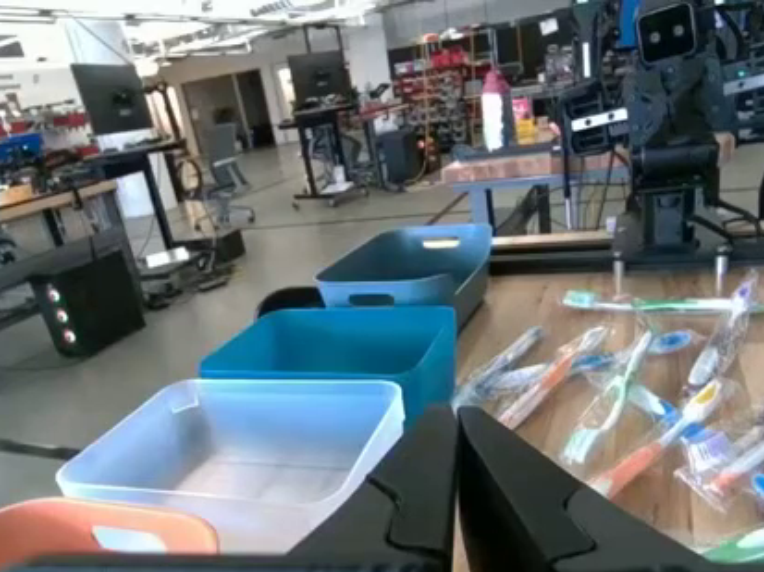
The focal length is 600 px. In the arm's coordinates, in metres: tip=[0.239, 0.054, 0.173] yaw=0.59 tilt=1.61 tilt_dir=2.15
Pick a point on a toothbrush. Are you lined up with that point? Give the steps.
Toothbrush: pixel (618, 478)
Spot straight below the gripper: below the picture
Offset right in the picture ≈ 0.103 m
Offset up in the picture ≈ 0.221 m
Picture right, in the arm's axes = (cos(yaw), sin(yaw)) = (cos(0.59), sin(0.59)) = (0.831, 0.556)
Picture up, in the arm's axes = (-sin(yaw), cos(yaw)) = (-0.556, 0.831)
Move = offset right × picture right + offset up × picture up = 0.103 × (0.831, 0.556) + 0.221 × (-0.556, 0.831) = (-0.037, 0.241) m
Goal = tip + move = (0.239, 0.054) + (-0.037, 0.241) = (0.202, 0.295) m
Distance to move = √((-0.037)² + 0.241²) = 0.244 m
Lined up (within 0.02 m)? 0.244 ≥ 0.02, so no
